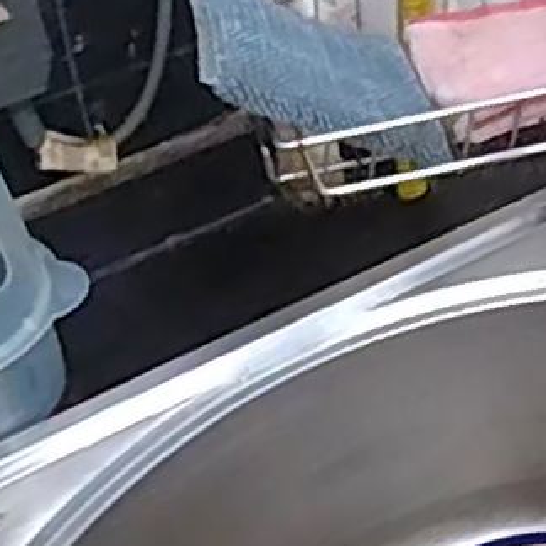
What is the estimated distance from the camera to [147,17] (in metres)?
0.60

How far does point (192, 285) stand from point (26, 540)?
206mm

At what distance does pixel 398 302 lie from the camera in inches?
24.39

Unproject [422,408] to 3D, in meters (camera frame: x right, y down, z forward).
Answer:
(0.087, 0.079, 0.663)

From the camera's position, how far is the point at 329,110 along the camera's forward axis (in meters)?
0.47

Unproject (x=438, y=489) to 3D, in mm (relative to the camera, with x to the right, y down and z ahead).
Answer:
(99, 129, 679)

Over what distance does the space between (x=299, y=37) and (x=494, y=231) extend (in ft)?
0.69

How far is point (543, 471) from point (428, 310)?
145 mm

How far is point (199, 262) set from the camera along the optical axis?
2.247 feet

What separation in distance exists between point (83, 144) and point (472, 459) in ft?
0.95

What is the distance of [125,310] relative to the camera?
26.47 inches

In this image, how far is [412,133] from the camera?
0.50 meters

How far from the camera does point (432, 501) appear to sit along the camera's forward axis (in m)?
0.68

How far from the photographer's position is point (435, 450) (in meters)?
0.67

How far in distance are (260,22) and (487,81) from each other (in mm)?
107

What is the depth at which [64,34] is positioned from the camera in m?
0.58

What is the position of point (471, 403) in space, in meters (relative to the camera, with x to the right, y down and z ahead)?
(0.117, 0.077, 0.670)

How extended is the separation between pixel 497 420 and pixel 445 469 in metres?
0.04
